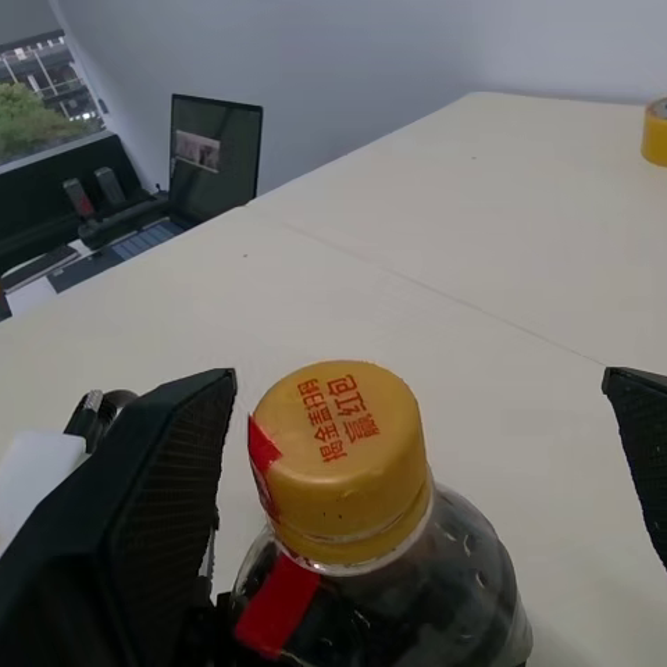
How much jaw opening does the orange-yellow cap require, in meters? Approx. 0.028 m
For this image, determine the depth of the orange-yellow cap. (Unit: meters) Approx. 0.085 m
